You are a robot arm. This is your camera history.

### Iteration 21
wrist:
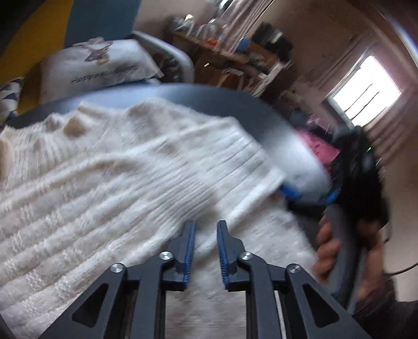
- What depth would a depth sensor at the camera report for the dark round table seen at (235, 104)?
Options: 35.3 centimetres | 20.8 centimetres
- 35.3 centimetres

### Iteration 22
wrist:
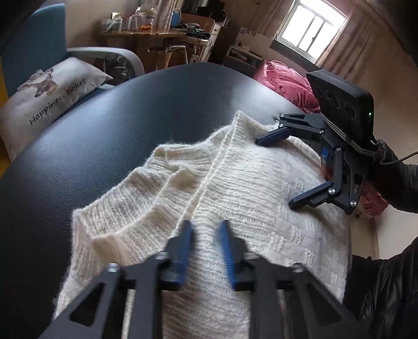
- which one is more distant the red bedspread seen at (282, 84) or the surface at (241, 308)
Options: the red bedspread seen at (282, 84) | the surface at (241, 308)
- the red bedspread seen at (282, 84)

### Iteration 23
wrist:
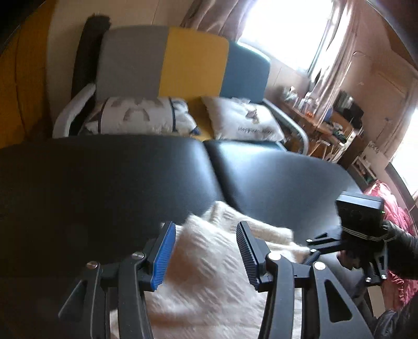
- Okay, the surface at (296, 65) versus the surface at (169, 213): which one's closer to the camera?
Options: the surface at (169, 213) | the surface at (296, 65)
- the surface at (169, 213)
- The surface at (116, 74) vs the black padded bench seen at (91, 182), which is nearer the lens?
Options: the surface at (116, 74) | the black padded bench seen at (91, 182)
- the black padded bench seen at (91, 182)
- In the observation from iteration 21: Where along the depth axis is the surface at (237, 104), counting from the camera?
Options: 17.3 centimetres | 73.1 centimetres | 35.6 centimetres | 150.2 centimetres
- 35.6 centimetres
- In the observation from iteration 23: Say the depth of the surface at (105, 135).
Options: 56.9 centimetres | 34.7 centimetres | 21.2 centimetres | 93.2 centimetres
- 34.7 centimetres
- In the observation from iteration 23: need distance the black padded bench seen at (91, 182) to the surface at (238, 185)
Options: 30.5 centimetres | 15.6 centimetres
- 30.5 centimetres
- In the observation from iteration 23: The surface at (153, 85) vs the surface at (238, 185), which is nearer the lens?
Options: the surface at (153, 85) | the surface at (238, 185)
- the surface at (238, 185)
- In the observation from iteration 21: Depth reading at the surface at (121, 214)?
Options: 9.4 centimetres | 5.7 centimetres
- 9.4 centimetres
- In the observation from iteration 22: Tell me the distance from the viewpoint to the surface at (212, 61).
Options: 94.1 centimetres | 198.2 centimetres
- 198.2 centimetres
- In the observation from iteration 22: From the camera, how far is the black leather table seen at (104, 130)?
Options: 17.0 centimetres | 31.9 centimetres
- 17.0 centimetres
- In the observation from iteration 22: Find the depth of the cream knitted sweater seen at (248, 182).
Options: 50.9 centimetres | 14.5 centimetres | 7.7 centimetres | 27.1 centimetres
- 14.5 centimetres
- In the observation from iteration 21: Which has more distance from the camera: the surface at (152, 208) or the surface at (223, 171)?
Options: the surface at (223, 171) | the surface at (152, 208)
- the surface at (223, 171)
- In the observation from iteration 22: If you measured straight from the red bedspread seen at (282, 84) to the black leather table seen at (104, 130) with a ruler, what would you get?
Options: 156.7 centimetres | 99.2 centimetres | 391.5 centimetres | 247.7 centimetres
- 99.2 centimetres
